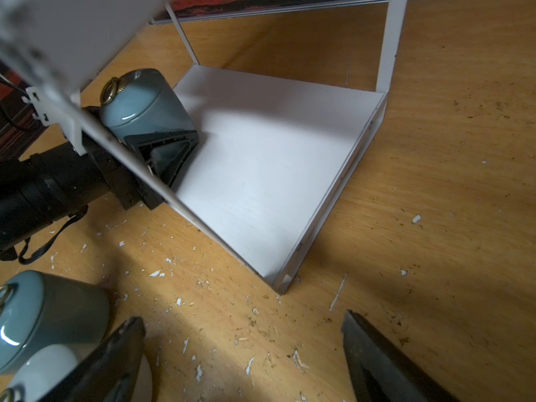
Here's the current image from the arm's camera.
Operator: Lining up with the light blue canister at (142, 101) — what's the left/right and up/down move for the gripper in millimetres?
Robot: 91 to the left / 70 up
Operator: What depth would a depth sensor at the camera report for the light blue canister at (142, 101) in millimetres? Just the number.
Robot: 210
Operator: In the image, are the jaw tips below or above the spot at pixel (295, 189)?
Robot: below
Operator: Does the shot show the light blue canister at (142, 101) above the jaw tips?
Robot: yes
